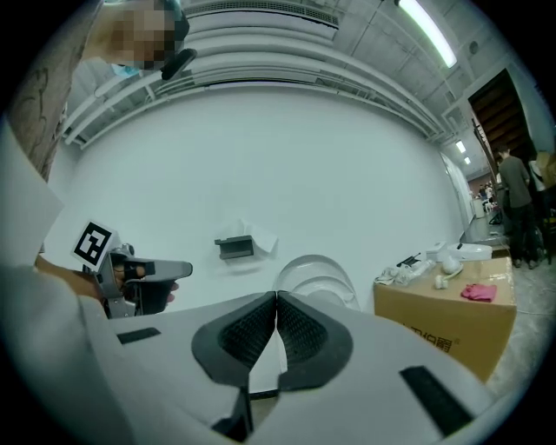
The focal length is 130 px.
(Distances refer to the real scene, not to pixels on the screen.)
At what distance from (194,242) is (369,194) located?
1.212 meters

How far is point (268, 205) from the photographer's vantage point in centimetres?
72.7

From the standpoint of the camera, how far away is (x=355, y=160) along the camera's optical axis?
0.911 m

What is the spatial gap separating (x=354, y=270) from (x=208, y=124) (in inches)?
56.79

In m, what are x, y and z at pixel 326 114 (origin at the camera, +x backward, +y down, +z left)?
(-0.983, -1.040, -0.450)

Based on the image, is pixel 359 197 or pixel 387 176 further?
pixel 387 176

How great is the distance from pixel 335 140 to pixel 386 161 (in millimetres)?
589

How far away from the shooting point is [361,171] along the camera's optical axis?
35.31 inches

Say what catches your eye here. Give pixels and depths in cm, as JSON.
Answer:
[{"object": "dark wall holder", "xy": [235, 249], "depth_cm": 62.5}]

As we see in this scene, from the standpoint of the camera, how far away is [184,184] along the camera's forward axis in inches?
26.48

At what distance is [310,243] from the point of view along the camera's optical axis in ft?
2.372

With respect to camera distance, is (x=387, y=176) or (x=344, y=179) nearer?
(x=344, y=179)

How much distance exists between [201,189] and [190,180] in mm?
100

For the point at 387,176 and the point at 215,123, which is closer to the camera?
the point at 215,123

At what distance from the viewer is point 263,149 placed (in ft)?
2.605

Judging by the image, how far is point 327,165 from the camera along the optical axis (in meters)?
0.848

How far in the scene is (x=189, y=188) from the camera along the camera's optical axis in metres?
0.674

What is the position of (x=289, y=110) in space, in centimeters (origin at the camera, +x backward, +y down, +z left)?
(-91.6, -97.5, -9.6)
